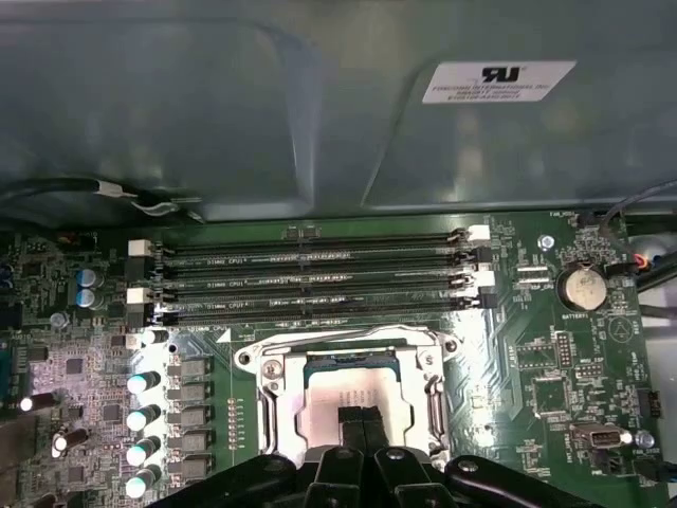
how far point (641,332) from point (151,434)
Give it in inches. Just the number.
9.1
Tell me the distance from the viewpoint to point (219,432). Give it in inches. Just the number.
7.2
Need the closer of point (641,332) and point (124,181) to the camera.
point (124,181)
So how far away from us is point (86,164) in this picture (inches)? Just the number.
5.3
